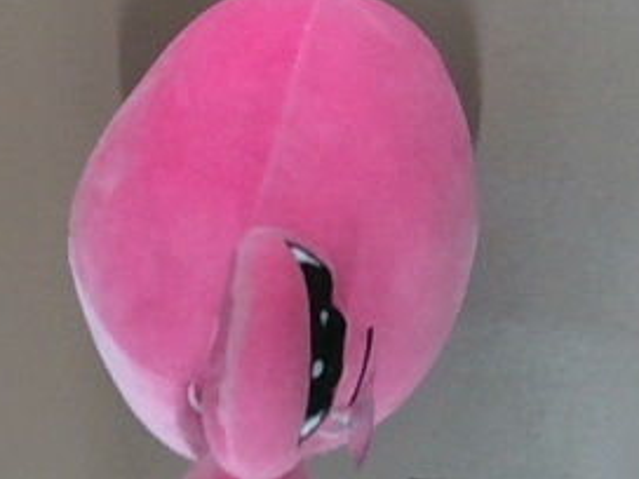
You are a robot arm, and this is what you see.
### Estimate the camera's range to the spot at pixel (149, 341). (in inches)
Approx. 11.3 inches

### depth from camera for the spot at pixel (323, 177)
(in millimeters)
Approx. 274 millimeters

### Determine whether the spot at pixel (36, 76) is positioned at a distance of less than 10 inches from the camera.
No

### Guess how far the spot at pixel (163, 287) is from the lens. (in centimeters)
Approx. 28.2 centimeters

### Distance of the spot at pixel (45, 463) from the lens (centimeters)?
Approx. 52.1 centimeters

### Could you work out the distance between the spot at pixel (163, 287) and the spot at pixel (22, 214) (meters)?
Approx. 0.200 meters

